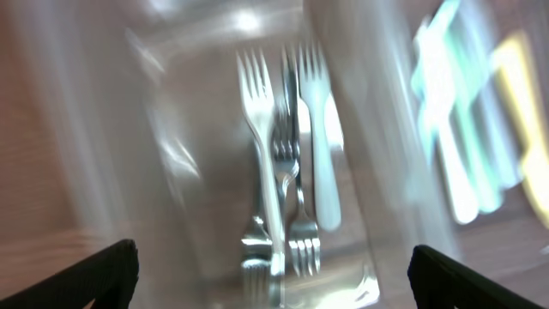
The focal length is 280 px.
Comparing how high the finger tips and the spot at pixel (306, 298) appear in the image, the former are higher.
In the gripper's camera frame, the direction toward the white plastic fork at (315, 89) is up.
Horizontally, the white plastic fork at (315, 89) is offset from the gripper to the right.
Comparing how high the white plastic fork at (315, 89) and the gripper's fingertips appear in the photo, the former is higher.
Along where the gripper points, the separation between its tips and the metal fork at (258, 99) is 18 centimeters.
